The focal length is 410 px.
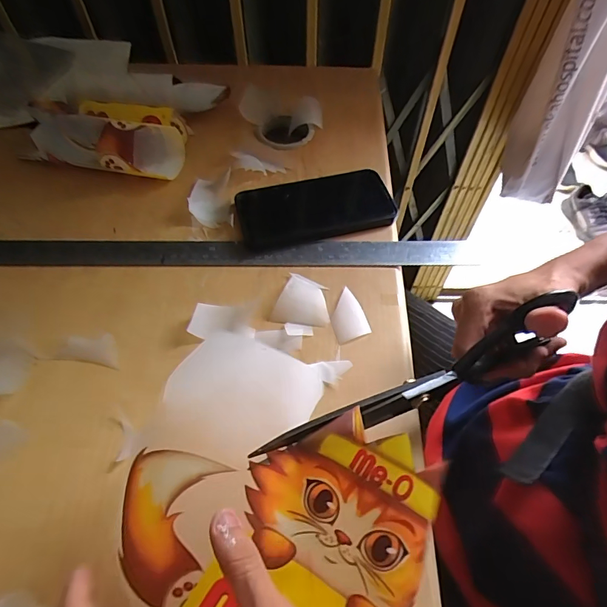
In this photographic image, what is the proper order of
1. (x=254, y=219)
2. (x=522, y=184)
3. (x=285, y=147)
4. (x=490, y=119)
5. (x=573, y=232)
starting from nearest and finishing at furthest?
1. (x=254, y=219)
2. (x=285, y=147)
3. (x=522, y=184)
4. (x=490, y=119)
5. (x=573, y=232)

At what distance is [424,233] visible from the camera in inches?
39.95

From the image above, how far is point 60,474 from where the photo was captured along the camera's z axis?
0.283 meters

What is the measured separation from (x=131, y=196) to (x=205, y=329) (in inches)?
7.32

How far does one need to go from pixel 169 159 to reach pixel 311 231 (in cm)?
19.1

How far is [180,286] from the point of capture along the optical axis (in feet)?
1.213

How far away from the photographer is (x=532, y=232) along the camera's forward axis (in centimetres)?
144.4

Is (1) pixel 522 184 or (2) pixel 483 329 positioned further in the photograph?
(1) pixel 522 184

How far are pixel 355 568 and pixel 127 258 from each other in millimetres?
313

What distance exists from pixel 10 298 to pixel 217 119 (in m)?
0.293

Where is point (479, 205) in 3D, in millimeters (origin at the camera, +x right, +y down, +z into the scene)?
(397, -221, 924)

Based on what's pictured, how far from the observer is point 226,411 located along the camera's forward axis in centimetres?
22.8

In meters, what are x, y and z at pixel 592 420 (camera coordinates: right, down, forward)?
(0.224, 0.091, 0.318)

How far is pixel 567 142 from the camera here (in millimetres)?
627

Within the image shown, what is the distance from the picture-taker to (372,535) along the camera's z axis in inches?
8.47

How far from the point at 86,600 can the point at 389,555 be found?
0.146 metres

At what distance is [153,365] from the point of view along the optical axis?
1.080ft

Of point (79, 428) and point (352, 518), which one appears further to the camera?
point (79, 428)

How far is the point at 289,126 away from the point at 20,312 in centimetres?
35.5

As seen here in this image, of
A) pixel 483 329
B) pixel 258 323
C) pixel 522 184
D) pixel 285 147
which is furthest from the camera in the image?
pixel 522 184

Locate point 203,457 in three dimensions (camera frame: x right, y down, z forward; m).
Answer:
(-0.054, 0.083, 0.220)

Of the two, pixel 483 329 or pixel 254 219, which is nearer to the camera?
pixel 483 329

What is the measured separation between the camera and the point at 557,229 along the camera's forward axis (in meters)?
1.432
